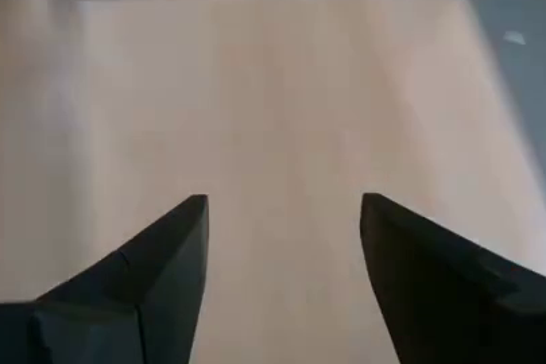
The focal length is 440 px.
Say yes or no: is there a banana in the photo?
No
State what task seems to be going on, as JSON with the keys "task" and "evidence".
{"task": "unclear", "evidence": "two dark gripper fingers are apart in front of a plain, light wood-like surface"}
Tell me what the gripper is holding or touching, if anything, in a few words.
Nothing visible
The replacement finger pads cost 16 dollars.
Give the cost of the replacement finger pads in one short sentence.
The replacement finger pads cost 16 dollars.
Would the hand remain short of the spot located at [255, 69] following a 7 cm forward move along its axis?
Yes.
